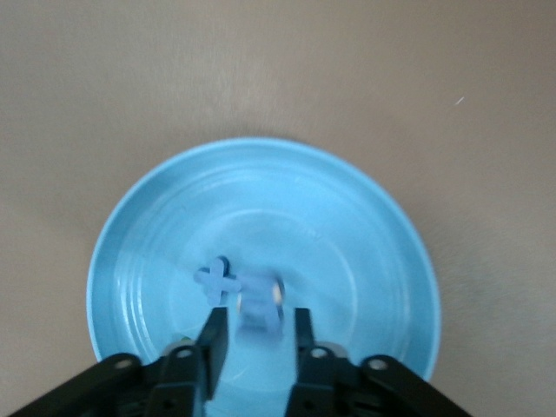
From the viewpoint of this shot, is the blue plate @ column 260, row 200 under 38 centimetres away? (yes/no) Yes
From the viewpoint of this shot, is the spot at pixel column 513, row 323 under 15 centimetres away? (yes/no) No
From the viewpoint of this shot, is the blurred blue letter @ column 258, row 306 under 40 centimetres away? (yes/no) Yes
